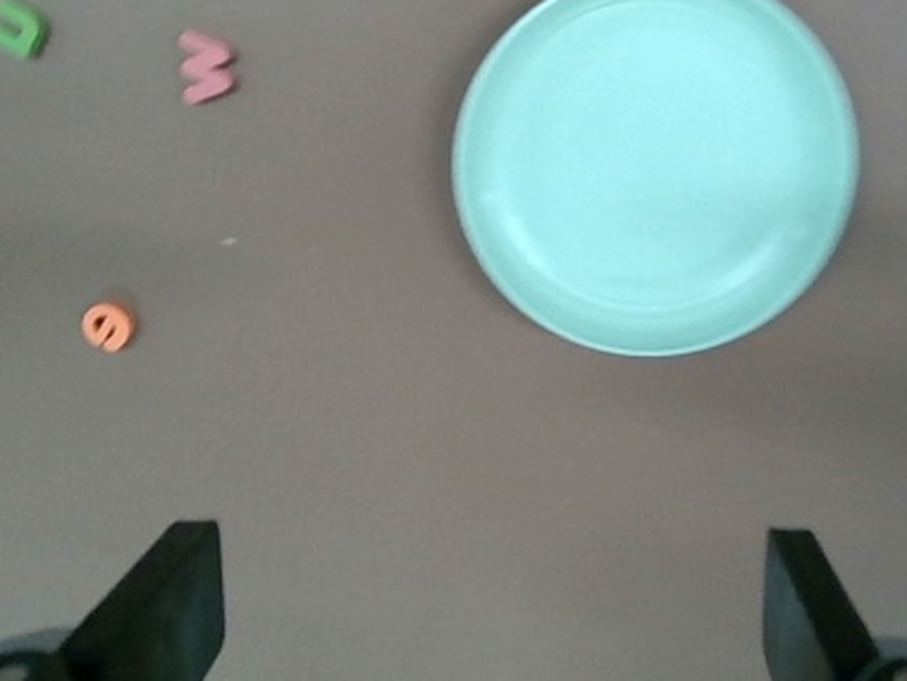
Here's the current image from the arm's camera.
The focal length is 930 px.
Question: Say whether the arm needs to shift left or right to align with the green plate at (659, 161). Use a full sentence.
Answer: To bring the tool in line with the green plate at (659, 161), nudge it right.

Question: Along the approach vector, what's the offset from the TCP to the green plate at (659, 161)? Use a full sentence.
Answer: The approach depth from the fingertips to the green plate at (659, 161) is about 32.2 cm.

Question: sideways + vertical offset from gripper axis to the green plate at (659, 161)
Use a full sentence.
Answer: The in-plane displacement from the gripper axis to the green plate at (659, 161) amounts to 6.4 cm to the right and 4.9 cm up.

